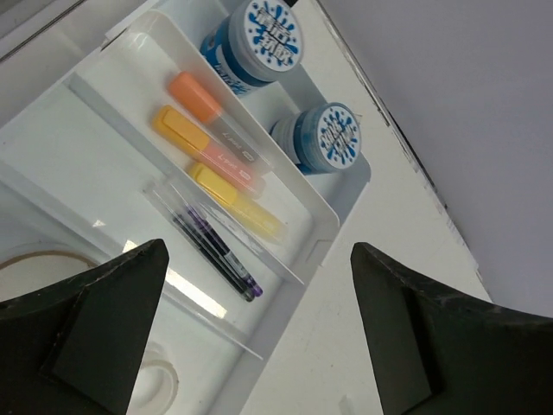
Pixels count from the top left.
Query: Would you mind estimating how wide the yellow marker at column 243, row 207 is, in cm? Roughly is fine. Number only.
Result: 2
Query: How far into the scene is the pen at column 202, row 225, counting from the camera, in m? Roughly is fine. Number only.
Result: 0.30
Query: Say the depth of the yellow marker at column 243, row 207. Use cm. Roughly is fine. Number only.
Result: 31
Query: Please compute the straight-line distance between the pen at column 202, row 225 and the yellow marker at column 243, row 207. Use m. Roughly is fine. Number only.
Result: 0.04
